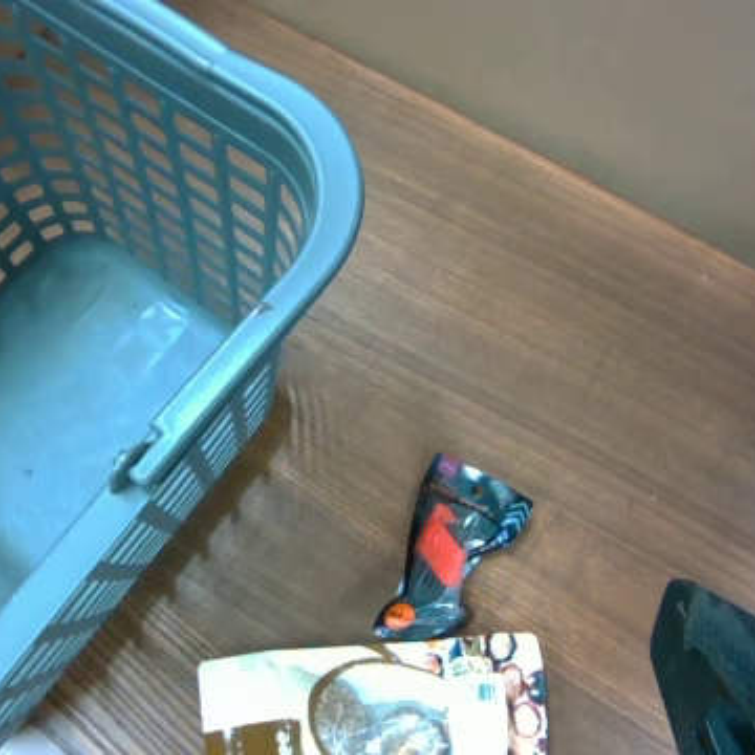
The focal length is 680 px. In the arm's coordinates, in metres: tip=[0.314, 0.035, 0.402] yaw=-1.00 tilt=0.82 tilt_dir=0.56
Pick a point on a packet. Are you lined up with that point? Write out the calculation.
Packet: at (470, 516)
Where the gripper would land if lowered vertically: (306, 632)
Gap right in the picture ≈ 0.119 m
Gap up in the picture ≈ 0.080 m
Picture right, in the arm's axes = (cos(yaw), sin(yaw)) = (cos(-1.00), sin(-1.00)) = (0.540, -0.841)
Picture up, in the arm's axes = (-sin(yaw), cos(yaw)) = (0.841, 0.540)
Move = gap right × picture right + gap up × picture up = 0.119 × (0.540, -0.841) + 0.080 × (0.841, 0.540) = (0.132, -0.057) m
Goal = tip + move = (0.314, 0.035) + (0.132, -0.057) = (0.446, -0.022) m
Length of the move = √(0.132² + (-0.057)²) = 0.144 m
Lined up (within 0.02 m)? 0.144 ≥ 0.02, so no
